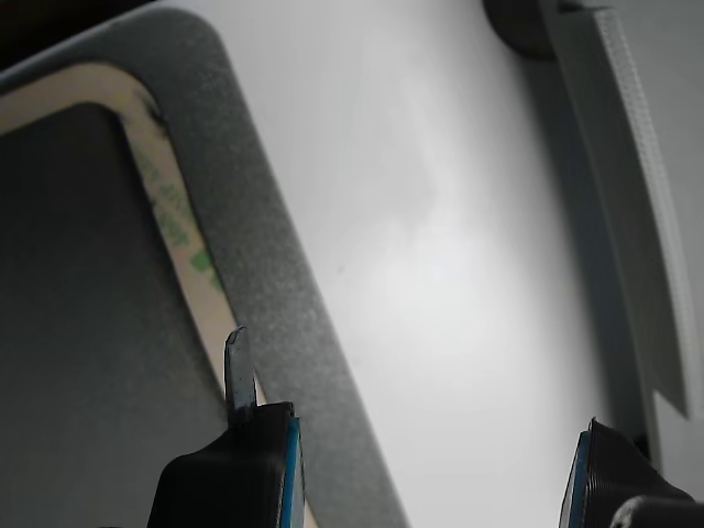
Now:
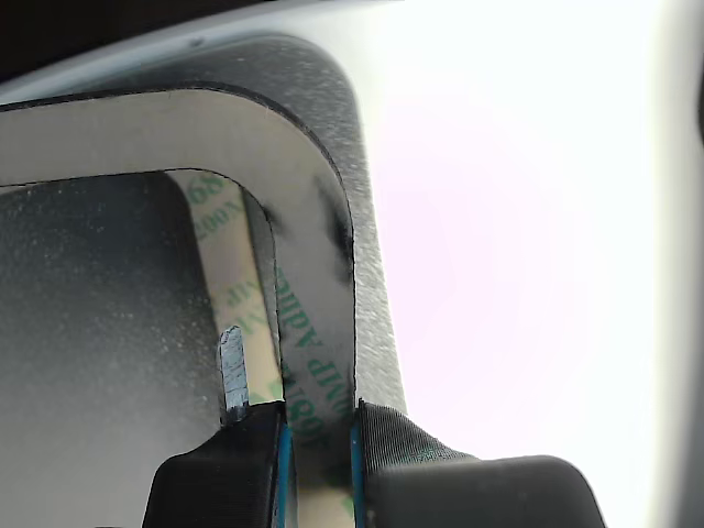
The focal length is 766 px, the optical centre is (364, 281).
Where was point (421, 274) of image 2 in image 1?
[305, 163]
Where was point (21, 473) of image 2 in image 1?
[12, 385]
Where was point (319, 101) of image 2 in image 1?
[212, 39]
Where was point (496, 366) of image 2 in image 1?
[381, 240]
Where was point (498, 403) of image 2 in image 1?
[390, 274]
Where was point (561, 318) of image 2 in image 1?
[427, 192]
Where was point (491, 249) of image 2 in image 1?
[355, 137]
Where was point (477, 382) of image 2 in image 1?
[368, 255]
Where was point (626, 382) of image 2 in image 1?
[502, 250]
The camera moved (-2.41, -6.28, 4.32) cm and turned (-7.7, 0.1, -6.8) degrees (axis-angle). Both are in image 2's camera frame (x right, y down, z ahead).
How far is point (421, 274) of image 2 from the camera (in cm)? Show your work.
Match in image 1: (305, 163)
Lens distortion: small
Without the rotation = (305, 163) rotated by (7.7, -0.1, 6.8) degrees = (323, 48)
Parallax in y = 48 - 274 = -226 px
Pixels from centre = 48 - 281 = -233 px
Depth = (focal length * move down - pixels from centre * move ahead) / parallax = (766 * (-6.28) - (-233) * 4.32) / (-226) = (-4810.48 - (-1006.56)) / (-226) = -3803.92 / (-226) = 16.8 cm
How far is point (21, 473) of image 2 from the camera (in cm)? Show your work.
Match in image 1: (12, 385)
Lens distortion: too large to triangulate
Depth ≈ 18.2 cm
